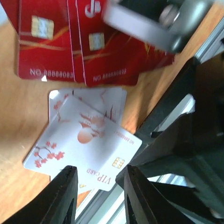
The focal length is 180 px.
Operator: What distance separates the red cards at pixel <106, 56> from the camera in cm?
Robot: 11.7 centimetres
Operator: What distance separates the point at <63, 164> from the camera in cm?
Robot: 12.5 centimetres
Operator: What distance separates the white cards at pixel <87, 140> from the camera in cm?
Robot: 13.1 centimetres
Operator: What distance separates the point at <198, 214> from the camera in cm?
Robot: 9.6 centimetres
Operator: What distance separates the point at <123, 27> from the camera in cm?
Robot: 7.5 centimetres
Operator: What distance separates the point at <74, 94> from the camera in cm?
Robot: 11.2 centimetres
Operator: Now find how far the red cards at pixel <106, 56> is from the white cards at pixel <87, 140>. [cm]
Robot: 5.9 centimetres
Operator: Estimate depth: the point at <126, 77>. [cm]
Robot: 13.3 centimetres
